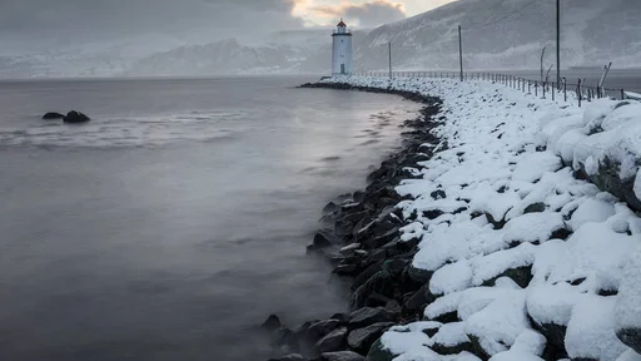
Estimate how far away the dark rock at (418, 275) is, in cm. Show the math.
Edge pixels: (407, 270), (431, 277)
Real size ≈ 37.2 cm
Apparent size = √((431 - 407)² + (277 - 270)²) = 25 px
Focal length ≈ 560 px
Distance from the camera = focal length · real size / apparent size = 560 · 37.2 / 25 = 833.3 cm
